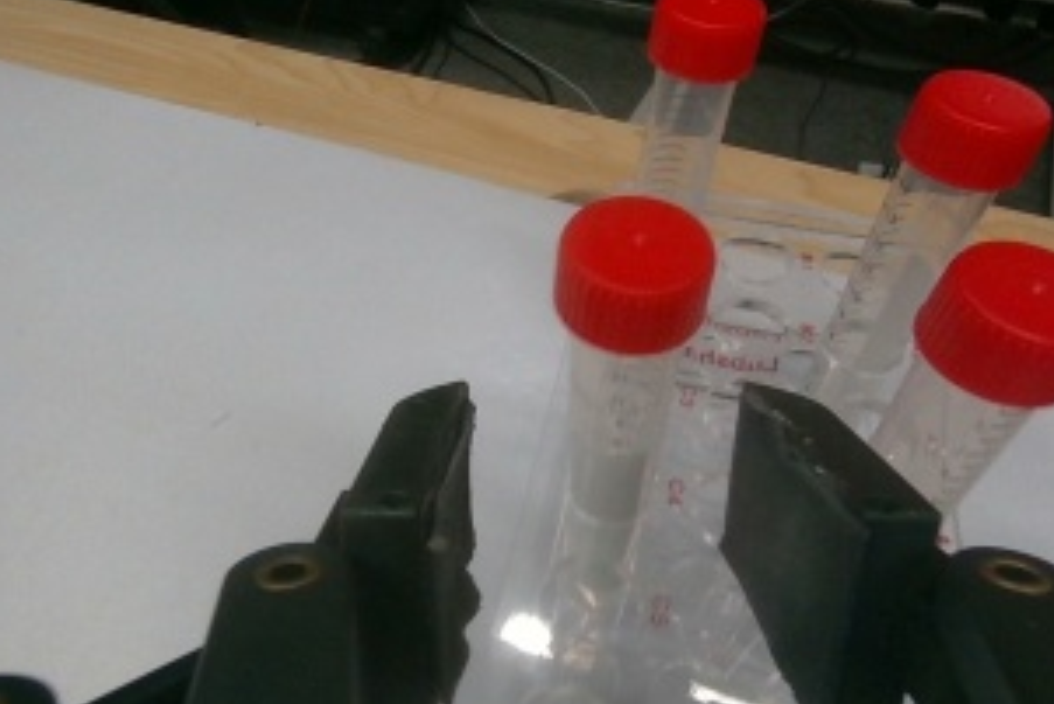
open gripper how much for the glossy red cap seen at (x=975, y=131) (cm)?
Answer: 2.0 cm
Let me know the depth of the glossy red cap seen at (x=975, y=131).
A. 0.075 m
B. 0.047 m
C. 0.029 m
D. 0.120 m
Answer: D
